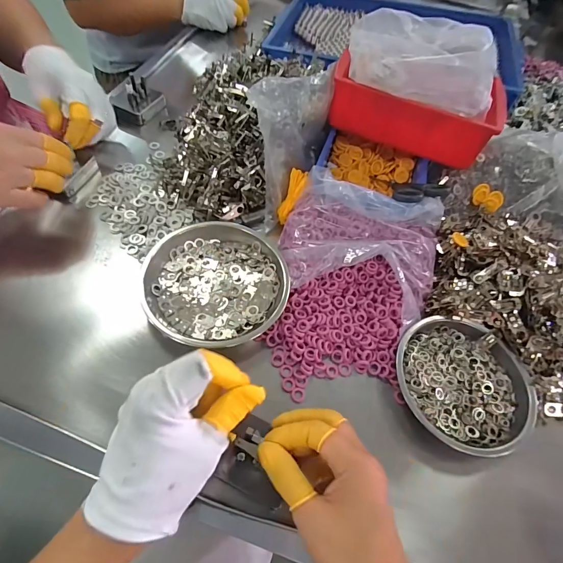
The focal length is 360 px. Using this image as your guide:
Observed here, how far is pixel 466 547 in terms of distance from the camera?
2.424 feet

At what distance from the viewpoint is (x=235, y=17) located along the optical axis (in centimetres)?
66.3

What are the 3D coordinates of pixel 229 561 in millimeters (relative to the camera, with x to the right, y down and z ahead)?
(-56, 302, 385)

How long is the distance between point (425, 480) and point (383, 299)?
2.145ft

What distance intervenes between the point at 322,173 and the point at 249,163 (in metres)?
0.094

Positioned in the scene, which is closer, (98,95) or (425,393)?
(425,393)

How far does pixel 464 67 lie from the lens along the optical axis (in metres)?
0.347

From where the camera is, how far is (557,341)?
0.359 meters

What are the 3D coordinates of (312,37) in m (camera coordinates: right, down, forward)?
(0.059, -0.463, 0.679)

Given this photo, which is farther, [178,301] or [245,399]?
[178,301]

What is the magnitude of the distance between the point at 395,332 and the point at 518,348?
0.124 metres

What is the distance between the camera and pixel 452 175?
0.462 metres

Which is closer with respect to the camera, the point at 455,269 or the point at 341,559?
the point at 341,559

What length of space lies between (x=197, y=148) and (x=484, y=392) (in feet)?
1.387

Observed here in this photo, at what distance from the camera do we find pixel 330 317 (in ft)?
1.214

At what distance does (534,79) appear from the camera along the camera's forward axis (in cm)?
66.6

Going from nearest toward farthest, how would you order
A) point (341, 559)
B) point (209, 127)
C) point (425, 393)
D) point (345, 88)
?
point (341, 559) → point (425, 393) → point (345, 88) → point (209, 127)

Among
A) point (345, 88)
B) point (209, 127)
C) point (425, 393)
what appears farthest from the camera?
point (209, 127)

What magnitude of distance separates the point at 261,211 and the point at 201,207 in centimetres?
7.4

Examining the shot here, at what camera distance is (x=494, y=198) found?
43.1 centimetres

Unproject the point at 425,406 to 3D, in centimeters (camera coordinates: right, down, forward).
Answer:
(13.4, 11.7, 33.5)

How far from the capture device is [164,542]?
38.4 cm

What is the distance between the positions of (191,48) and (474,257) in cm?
62.4
